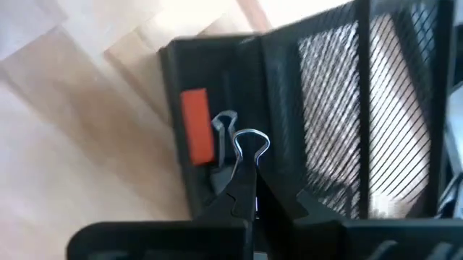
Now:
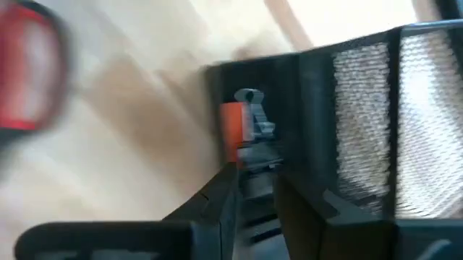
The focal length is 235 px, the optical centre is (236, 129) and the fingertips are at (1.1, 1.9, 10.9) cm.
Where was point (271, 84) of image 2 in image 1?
[234, 72]
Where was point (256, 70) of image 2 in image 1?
[216, 54]
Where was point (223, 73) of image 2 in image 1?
[180, 55]
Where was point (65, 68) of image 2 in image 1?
out of view
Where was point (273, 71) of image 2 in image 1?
[236, 58]
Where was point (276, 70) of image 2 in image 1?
[239, 57]
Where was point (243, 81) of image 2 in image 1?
[202, 65]
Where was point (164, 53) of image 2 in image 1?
[111, 31]
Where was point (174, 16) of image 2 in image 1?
out of view
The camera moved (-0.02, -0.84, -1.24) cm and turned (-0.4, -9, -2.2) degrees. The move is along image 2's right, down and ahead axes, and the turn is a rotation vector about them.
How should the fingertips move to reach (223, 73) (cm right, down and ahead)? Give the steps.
Match in image 1: (180, 55)
Lens distortion: small
With the camera's turn undone = (180, 55) rotated by (0.4, 9, 2.2) degrees = (221, 54)
Disparity in y = 54 − 73 = -19 px
Pixels from centre = 54 − 129 = -75 px
Depth = (focal length × move down − pixels from centre × move ahead) / disparity = (235 × (-0.84) − (-75) × (-1.24)) / (-19) = (-197.4 − 93) / (-19) = -290.4 / (-19) = 15.3 cm
Right of the camera = (x − centre x) × depth / focal length = (223 − 236) × 15.3 / 235 = -0.8 cm
Down from the camera = (y − centre y) × depth / focal length = (73 − 129) × 15.3 / 235 = -3.6 cm
Offset = (right, down, depth) − fingertips = (-0.8, -3.6, 15.3) − (1.1, 1.9, 10.9) = (-1.9, -5.5, 4.4) cm
If I closed now, would that point be between the fingertips? no
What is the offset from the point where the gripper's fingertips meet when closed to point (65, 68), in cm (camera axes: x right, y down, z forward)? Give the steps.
Match in image 1: out of view, so can't triangulate
Estimated depth ≈ 13.2 cm
Right of the camera ≈ -9.8 cm
Down from the camera ≈ -3.4 cm
Offset = (right, down, depth) − fingertips = (-9.8, -3.4, 13.2) − (1.1, 1.9, 10.9) = (-10.9, -5.3, 2.3) cm
If I closed now, would that point be between the fingertips? no
